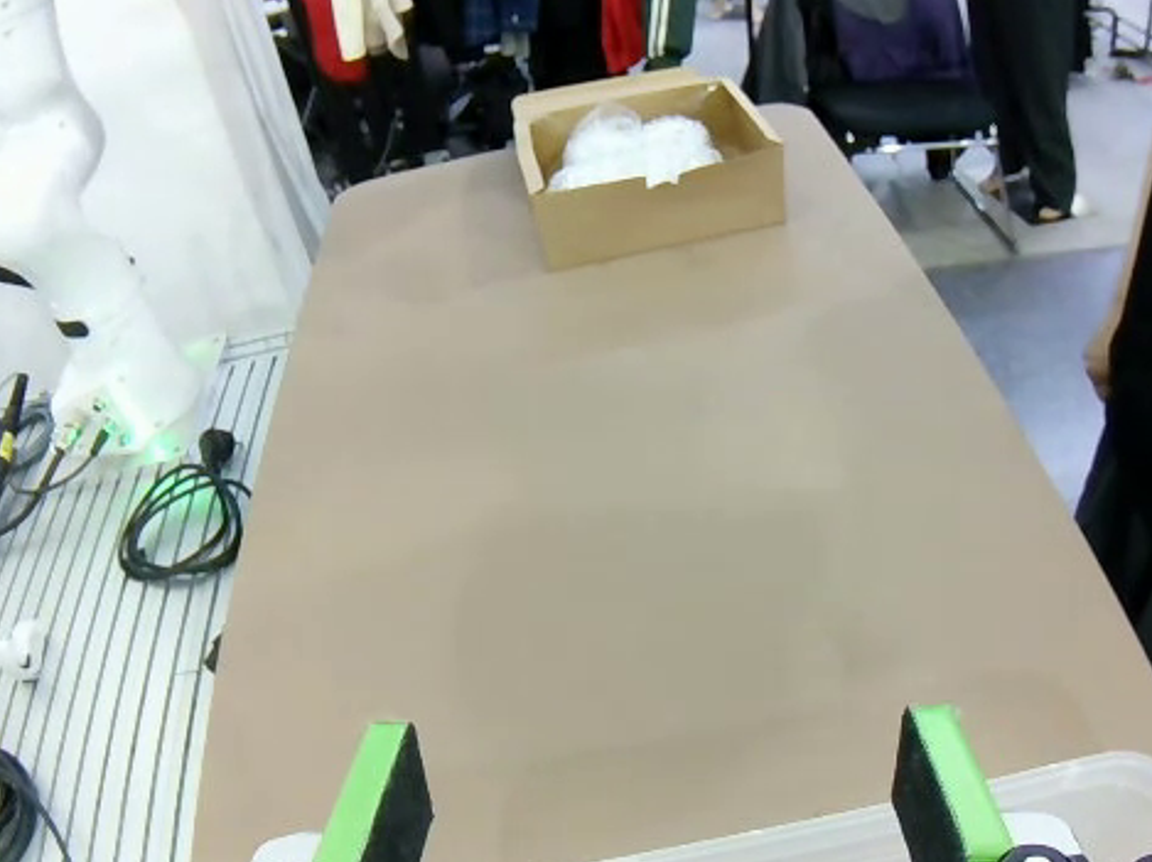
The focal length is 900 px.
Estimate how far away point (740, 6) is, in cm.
359.7
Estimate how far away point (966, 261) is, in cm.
231.0
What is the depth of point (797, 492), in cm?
61.2
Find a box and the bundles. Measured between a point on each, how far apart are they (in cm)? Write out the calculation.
Box: at (659, 214), depth ≈ 81.6 cm
Bundles: at (634, 148), depth ≈ 83.8 cm
Difference in the image plane ≈ 8.0 cm
Depth difference = 83.8 - 81.6 = 2.2 cm
Total distance = √(difference in the image plane² + depth difference²) = √(8.0² + 2.2²) = 8.3 cm
